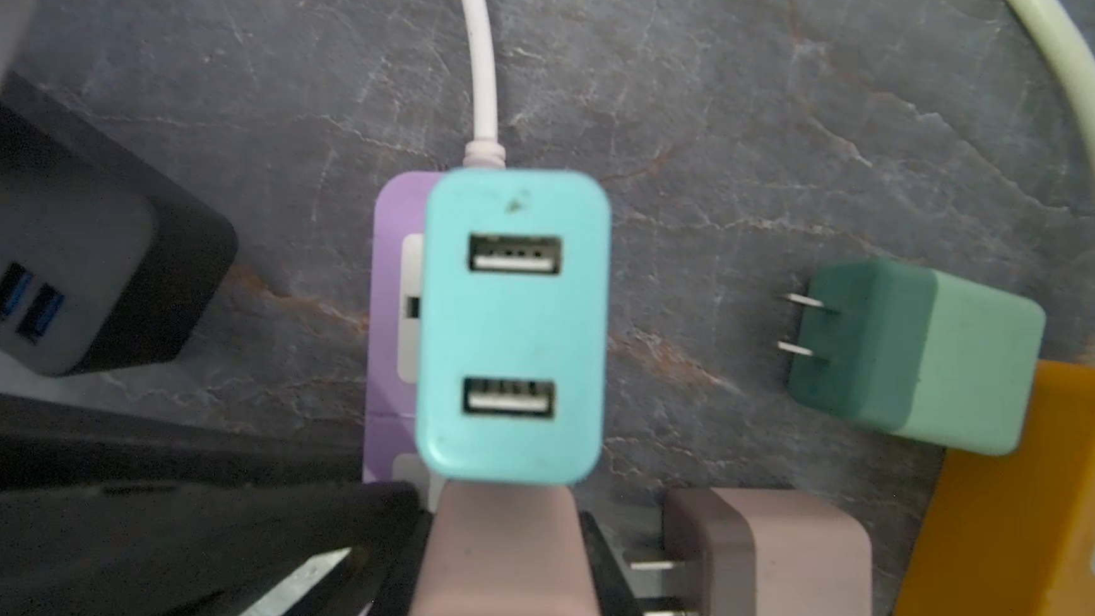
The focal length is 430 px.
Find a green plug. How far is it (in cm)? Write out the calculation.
Position in the image: (917, 348)
Opposite edges: (889, 432), (927, 269)
Apparent size = sqrt((927 - 889)^2 + (432 - 269)^2) = 167 px
Real size ≈ 4.0 cm
Depth = focal length * real size / apparent size = 430 * 4.0 / 167 = 10.3 cm
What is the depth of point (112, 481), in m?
0.081
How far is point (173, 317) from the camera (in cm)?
12.3
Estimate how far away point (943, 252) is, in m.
0.134
